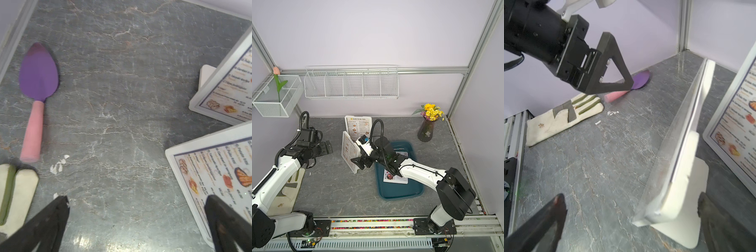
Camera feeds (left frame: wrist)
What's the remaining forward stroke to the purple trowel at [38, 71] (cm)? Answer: 22.7 cm.
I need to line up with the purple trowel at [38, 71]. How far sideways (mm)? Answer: My estimate is 185 mm to the left.
